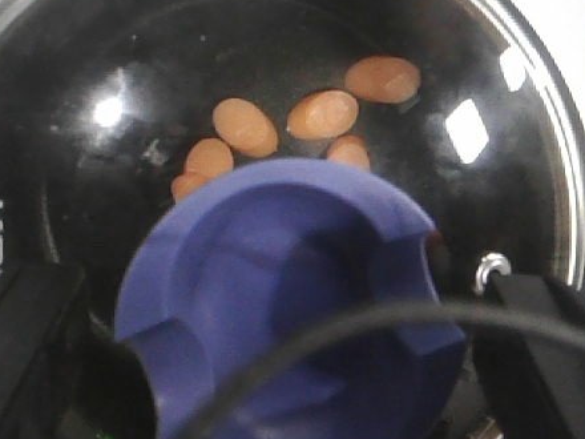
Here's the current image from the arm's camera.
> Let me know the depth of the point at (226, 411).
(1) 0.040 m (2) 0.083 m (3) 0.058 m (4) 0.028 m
(2) 0.083 m
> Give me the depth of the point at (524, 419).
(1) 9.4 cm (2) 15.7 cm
(1) 9.4 cm
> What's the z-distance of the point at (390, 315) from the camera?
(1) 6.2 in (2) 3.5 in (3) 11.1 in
(2) 3.5 in
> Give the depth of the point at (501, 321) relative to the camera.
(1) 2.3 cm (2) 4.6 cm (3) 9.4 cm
(3) 9.4 cm
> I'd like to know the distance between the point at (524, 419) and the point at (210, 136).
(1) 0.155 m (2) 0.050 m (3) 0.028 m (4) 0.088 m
(1) 0.155 m
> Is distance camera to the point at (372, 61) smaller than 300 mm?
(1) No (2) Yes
(2) Yes
